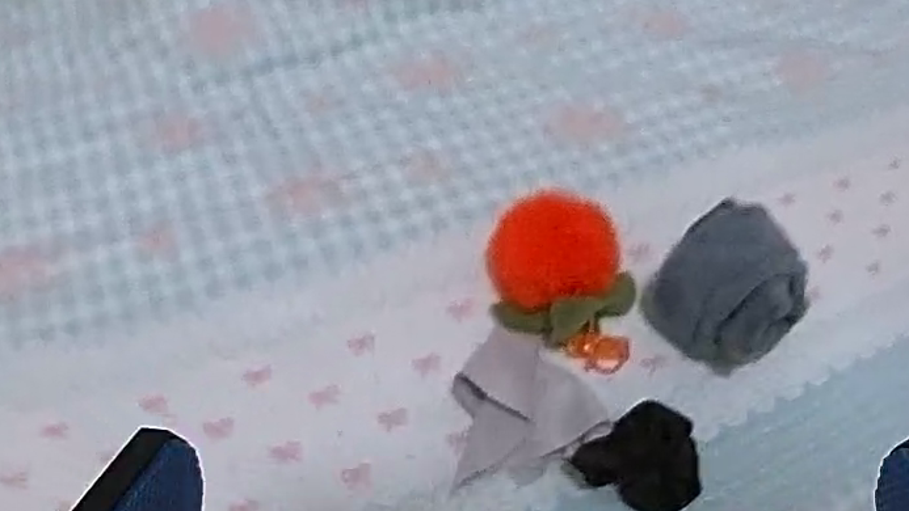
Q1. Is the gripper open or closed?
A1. Wide open

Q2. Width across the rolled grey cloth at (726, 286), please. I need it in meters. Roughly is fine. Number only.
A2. 0.09

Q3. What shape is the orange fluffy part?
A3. It is round like a ball.

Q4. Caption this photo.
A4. A fluffy orange pom-pom with green leaves lies among grey and black cloths on a pastel patterned fabric.

